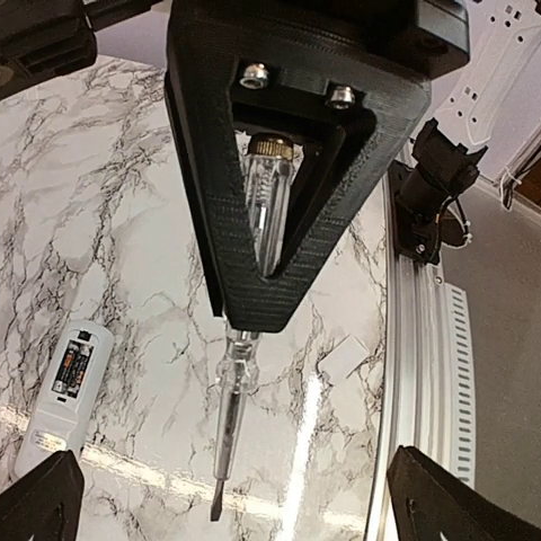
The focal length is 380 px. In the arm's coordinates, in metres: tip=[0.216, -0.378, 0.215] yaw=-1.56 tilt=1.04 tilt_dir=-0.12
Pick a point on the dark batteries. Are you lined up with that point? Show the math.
Dark batteries: pixel (73, 366)
Where the gripper would land if lowered vertically: (180, 498)
Error right in the image ≈ -0.090 m
Error up in the image ≈ 0.093 m
Image right, in the arm's axes = (cos(yaw), sin(yaw)) = (cos(-1.56), sin(-1.56)) = (0.011, -1.000)
Image up, in the arm's axes = (-sin(yaw), cos(yaw)) = (1.000, 0.011)
Move = error right * image right + error up * image up = -0.090 * (0.011, -1.000) + 0.093 * (1.000, 0.011) = (0.092, 0.091) m
Target = tip + move = (0.216, -0.378) + (0.092, 0.091) = (0.308, -0.287) m
Length of the move = sqrt(0.092^2 + 0.091^2) = 0.129 m
Lined up (within 0.02 m)? 0.129 >= 0.02, so no
